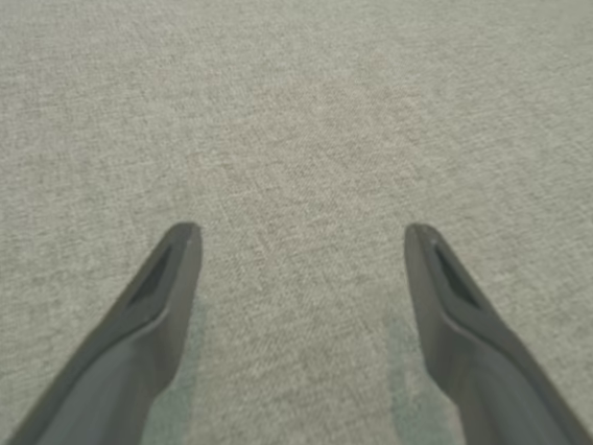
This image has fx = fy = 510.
Q1. Estimate depth: pixel x=51, y=262.
A1. 12.2 cm, roughly.

Q2. Give the depth of pixel x=174, y=219 relative to the camera.
A2. The depth is 13.4 cm.

Q3. Find the difference in distance from the camera, pixel x=504, y=14 versus pixel x=111, y=335.
A3. 17.7 cm.

Q4. what is distance of pixel x=538, y=332 to the camera
A4. Its depth is about 12.2 cm.

Q5. I need to know if pixel x=186, y=403 is closer than 6.3 cm to the camera.
A5. nope

